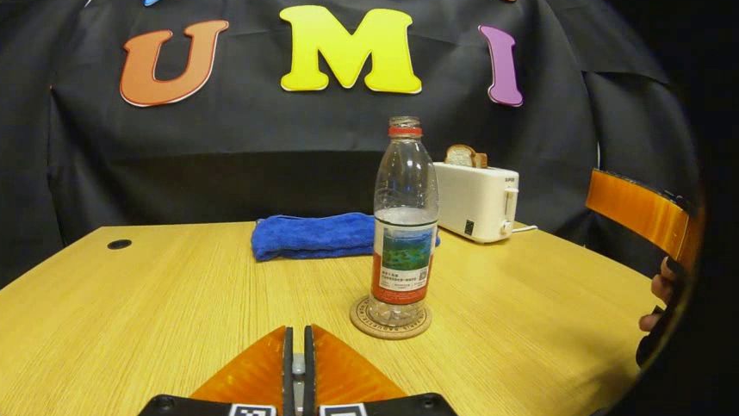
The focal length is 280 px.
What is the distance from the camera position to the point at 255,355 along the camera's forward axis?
0.326 feet

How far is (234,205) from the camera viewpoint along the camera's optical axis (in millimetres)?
561

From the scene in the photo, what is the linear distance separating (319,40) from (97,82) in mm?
609

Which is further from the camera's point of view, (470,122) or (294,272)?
(470,122)

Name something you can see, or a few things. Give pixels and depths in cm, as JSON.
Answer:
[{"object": "round coaster", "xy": [393, 332], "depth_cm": 24.4}]

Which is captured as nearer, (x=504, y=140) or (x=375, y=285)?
(x=375, y=285)

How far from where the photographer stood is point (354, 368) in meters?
0.098

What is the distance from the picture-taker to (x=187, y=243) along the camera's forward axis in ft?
1.376

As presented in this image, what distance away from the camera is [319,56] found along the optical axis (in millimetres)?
551

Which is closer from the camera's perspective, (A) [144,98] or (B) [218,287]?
(B) [218,287]

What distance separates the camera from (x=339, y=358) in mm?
106

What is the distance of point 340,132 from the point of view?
59.1 cm

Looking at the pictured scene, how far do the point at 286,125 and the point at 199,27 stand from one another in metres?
0.415

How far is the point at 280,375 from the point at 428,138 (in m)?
0.649

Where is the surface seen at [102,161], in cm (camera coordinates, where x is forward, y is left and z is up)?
(42.8, 63.8, 14.7)

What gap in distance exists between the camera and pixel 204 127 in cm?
50.4

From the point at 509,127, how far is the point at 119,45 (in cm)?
113.9

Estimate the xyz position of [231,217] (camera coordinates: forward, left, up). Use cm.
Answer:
(56.5, 31.1, -2.3)
